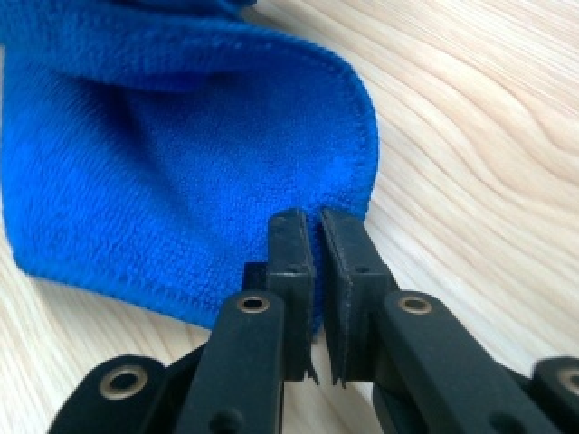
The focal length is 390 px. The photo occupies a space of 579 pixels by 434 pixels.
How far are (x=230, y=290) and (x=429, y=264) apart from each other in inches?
2.32

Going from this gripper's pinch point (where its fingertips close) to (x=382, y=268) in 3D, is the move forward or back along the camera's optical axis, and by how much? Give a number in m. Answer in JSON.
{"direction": "back", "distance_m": 0.039}

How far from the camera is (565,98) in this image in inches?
5.58

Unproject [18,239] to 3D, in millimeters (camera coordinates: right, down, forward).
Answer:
(-66, 6, 94)

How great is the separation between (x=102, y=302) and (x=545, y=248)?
130 millimetres

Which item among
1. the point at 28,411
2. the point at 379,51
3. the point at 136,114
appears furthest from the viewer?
the point at 379,51

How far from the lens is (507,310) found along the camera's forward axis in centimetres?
10.7

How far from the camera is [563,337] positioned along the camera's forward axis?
0.103 m

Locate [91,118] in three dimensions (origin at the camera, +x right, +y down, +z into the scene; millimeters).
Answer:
(-62, -31, 121)

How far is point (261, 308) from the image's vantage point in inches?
2.65

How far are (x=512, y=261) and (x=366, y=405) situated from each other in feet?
0.192

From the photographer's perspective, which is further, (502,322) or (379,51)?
(379,51)

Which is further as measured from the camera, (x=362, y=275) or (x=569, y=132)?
(x=569, y=132)

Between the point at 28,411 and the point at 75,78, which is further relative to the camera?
the point at 75,78

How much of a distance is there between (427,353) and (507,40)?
0.494 feet

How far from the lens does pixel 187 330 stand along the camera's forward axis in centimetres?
9.5

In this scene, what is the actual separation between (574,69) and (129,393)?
0.583ft

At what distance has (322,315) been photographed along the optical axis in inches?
3.53

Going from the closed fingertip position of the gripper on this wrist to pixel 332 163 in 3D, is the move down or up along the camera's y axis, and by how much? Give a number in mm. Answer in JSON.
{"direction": "up", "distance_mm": 21}

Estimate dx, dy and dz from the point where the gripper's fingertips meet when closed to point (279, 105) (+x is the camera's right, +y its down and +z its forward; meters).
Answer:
(-0.009, -0.041, 0.008)

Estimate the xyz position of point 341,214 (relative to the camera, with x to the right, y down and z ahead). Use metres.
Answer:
(0.012, -0.001, 0.095)

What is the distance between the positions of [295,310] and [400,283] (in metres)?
0.048

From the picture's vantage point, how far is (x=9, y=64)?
0.131 meters

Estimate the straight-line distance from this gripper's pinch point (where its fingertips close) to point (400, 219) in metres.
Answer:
0.031

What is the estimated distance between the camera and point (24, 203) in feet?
0.329

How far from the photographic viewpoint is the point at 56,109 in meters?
0.120

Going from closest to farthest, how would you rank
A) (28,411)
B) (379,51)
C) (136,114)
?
(28,411) < (136,114) < (379,51)
